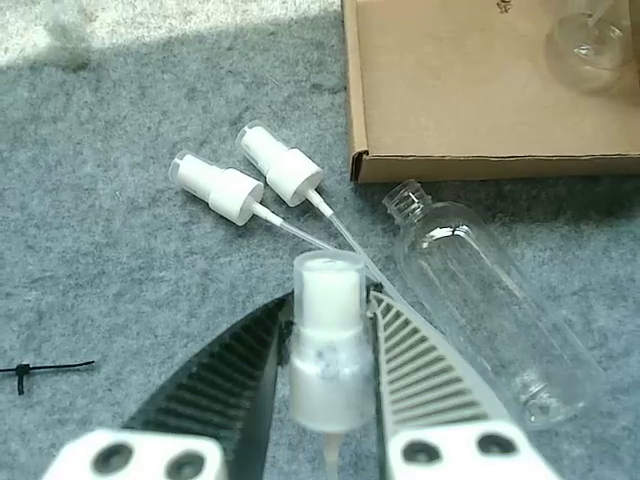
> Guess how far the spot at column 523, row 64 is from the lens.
22.7 centimeters
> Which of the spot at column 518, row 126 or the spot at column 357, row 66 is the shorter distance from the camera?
the spot at column 357, row 66
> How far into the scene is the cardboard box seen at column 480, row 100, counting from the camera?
22.5 centimeters
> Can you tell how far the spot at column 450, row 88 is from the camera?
22.7 centimeters
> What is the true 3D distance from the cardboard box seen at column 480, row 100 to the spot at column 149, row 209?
17.4 centimeters
